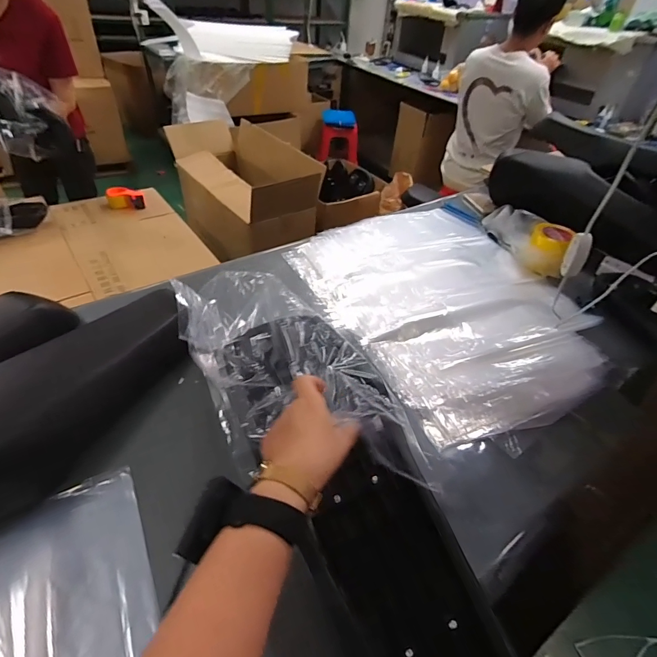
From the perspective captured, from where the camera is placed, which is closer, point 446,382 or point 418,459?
point 418,459

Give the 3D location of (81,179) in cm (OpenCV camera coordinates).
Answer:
(-100.9, -60.9, 158.3)

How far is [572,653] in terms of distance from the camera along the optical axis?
106.8cm

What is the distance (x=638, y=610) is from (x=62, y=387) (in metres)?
1.655

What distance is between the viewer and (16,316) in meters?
0.635

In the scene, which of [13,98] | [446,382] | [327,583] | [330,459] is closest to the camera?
[330,459]

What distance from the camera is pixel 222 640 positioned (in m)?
0.251

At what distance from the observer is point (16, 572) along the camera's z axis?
0.443 m

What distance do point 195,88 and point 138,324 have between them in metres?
2.391

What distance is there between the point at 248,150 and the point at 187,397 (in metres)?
1.815

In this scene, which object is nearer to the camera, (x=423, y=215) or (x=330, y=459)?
(x=330, y=459)

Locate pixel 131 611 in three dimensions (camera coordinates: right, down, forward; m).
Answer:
(-0.219, 0.315, 0.432)

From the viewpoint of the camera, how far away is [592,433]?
646 millimetres

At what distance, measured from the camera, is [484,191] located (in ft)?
4.504

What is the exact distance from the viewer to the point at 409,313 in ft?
2.718

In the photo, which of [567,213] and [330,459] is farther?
[567,213]

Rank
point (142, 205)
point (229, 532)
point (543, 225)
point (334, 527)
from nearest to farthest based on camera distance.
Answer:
1. point (229, 532)
2. point (334, 527)
3. point (543, 225)
4. point (142, 205)

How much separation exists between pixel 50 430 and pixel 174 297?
10.61 inches

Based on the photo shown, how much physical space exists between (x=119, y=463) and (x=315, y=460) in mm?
395

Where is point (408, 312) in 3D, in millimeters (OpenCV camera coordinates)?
(171, -34, 834)

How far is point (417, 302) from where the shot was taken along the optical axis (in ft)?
2.836

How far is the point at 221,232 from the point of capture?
1.867m

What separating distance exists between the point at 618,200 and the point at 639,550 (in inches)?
41.67
